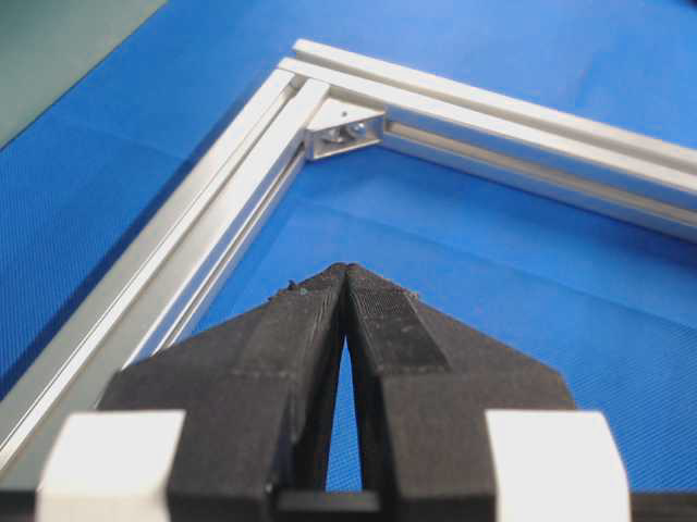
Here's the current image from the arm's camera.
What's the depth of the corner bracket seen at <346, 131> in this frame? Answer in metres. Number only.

0.310

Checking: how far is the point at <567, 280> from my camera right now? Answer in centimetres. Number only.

27.7

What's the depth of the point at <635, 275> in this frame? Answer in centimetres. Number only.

28.1

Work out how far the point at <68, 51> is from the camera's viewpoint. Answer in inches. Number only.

14.5

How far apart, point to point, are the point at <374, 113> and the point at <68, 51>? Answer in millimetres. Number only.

176

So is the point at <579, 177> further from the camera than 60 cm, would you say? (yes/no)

No

